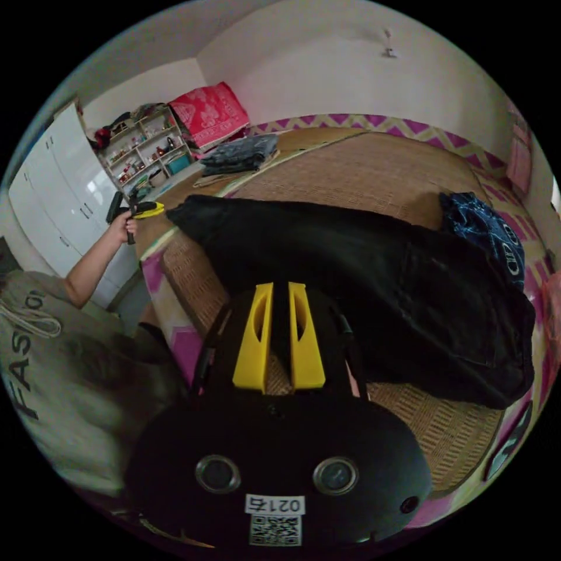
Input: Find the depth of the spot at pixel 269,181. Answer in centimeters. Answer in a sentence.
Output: In camera coordinates, the spot at pixel 269,181 has a depth of 66.0 cm.
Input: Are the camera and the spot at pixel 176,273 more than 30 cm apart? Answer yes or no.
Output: yes
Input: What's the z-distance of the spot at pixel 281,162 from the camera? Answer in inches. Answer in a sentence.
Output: In camera coordinates, the spot at pixel 281,162 has a depth of 31.5 in.
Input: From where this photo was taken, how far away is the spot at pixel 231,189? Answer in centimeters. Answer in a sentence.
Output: The spot at pixel 231,189 has a depth from the camera of 69.9 cm.
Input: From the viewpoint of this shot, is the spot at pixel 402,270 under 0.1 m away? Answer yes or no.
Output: no
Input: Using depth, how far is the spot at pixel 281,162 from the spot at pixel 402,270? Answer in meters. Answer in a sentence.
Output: The distance of the spot at pixel 281,162 from the spot at pixel 402,270 is about 0.873 m.
